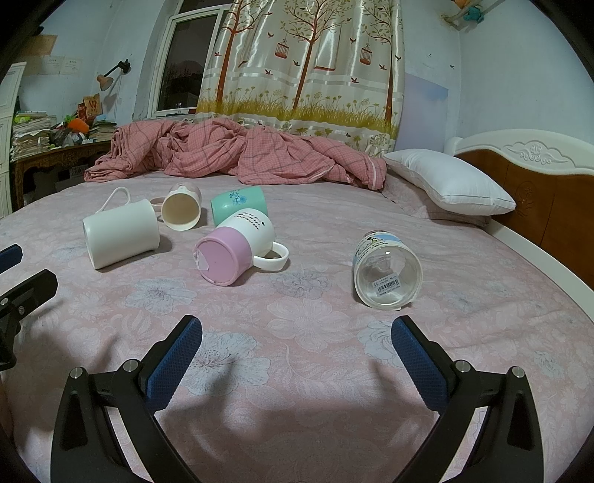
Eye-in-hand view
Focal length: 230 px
For this image, determine the depth of the spot at pixel (430, 231).
[A] 219mm [B] 359mm [C] 591mm
[C]
The spot at pixel (341, 443) — depth?
[A] 69mm [B] 100mm
[B]
What's the distance to the spot at pixel (264, 379) from the camera position?
[A] 92mm [B] 148mm [C] 58mm [D] 36mm
[B]
